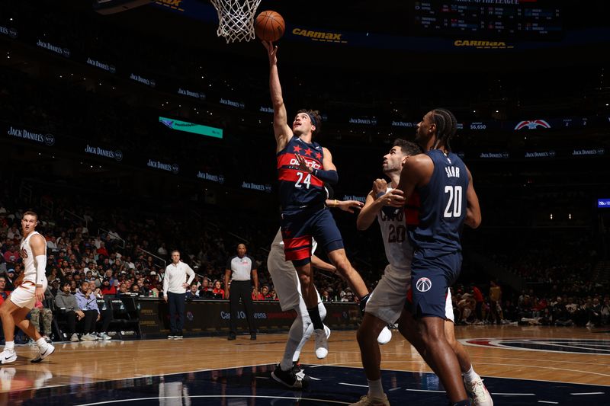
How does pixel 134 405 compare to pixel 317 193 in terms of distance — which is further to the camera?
pixel 317 193

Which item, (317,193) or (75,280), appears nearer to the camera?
(317,193)

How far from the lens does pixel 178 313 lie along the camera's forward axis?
1429 centimetres

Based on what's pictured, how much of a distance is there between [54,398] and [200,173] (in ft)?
85.5

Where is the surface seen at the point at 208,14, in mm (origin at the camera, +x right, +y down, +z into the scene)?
(-4936, -9638, 31844)

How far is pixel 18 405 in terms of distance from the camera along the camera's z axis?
4.60 meters

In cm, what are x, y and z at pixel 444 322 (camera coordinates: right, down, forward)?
(95, 81, 423)

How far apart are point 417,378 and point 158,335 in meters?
9.41

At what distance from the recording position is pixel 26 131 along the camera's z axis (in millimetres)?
23062

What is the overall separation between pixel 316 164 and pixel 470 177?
2.06 metres

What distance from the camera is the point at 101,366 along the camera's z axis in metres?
7.67

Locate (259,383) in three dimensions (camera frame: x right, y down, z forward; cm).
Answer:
(-44, 175, 602)

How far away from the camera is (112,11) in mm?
8133

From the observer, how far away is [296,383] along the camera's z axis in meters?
5.69

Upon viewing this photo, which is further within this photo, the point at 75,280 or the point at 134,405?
the point at 75,280

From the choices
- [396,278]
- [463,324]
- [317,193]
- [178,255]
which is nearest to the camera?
[396,278]

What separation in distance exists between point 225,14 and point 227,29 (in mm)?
583

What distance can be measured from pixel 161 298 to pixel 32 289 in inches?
271

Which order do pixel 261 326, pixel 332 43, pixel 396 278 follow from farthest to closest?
pixel 332 43 > pixel 261 326 > pixel 396 278

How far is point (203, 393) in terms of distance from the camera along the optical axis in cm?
526

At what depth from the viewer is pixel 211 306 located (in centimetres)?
1609

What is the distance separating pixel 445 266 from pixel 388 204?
548mm

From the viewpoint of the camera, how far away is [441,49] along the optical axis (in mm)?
36969
